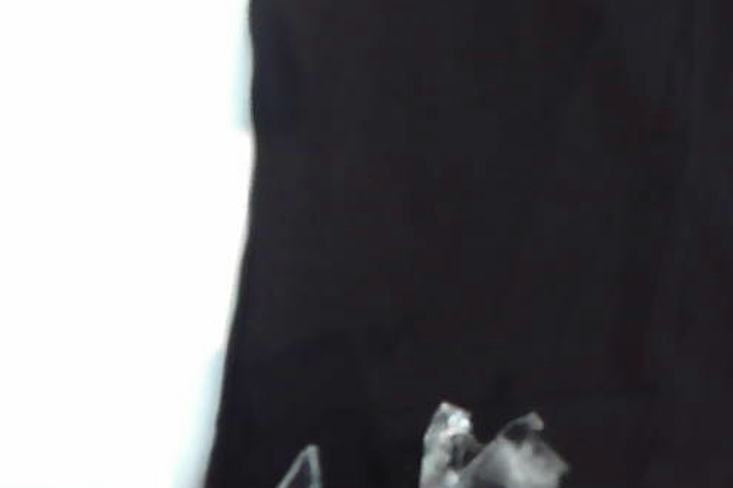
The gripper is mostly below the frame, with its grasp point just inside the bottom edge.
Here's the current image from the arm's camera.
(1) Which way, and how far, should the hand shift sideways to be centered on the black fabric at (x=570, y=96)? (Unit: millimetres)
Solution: 45 mm right.
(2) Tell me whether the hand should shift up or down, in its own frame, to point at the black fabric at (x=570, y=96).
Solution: Up.
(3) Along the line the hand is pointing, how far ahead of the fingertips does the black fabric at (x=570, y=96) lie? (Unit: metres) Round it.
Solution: Approximately 0.10 m.
